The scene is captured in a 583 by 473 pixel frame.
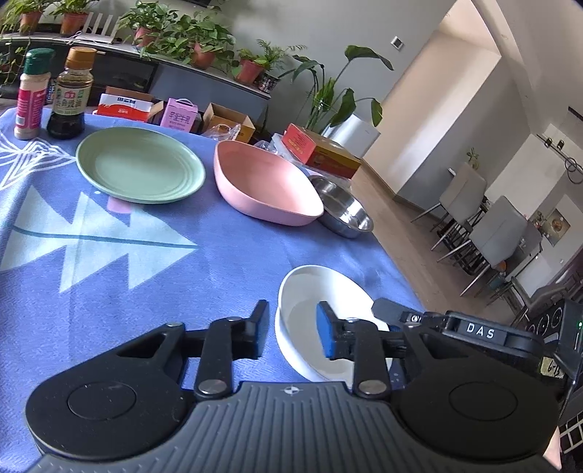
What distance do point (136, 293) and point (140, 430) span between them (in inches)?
4.91

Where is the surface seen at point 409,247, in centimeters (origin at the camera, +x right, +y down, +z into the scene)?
(89.8, 2.7, 196.5)

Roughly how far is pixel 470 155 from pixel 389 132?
97.8cm

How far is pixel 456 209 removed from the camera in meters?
2.15

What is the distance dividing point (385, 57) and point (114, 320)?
202.1 cm

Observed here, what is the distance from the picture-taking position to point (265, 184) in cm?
32.4

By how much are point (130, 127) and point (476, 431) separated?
0.35 meters

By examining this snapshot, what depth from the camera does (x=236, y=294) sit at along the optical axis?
191 mm

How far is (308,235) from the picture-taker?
0.30 m

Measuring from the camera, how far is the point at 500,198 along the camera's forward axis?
66.48 inches

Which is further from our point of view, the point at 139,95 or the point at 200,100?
the point at 200,100

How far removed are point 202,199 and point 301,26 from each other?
1535 mm

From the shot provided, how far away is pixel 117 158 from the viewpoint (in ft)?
0.70

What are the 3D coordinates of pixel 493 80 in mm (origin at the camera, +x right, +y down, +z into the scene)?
(2005, -1625, 1783)

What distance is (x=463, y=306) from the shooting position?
72.66 inches

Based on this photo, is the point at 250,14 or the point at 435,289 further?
the point at 435,289

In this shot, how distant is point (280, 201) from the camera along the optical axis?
0.32m

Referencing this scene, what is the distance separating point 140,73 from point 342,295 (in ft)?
4.44

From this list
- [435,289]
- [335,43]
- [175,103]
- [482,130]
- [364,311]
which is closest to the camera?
[364,311]

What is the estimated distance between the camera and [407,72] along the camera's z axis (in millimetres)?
2423

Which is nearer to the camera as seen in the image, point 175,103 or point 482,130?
point 175,103

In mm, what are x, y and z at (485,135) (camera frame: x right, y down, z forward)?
(2184, -1224, 2334)

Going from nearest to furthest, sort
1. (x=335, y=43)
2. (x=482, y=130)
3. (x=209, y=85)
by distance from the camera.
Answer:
(x=209, y=85)
(x=335, y=43)
(x=482, y=130)
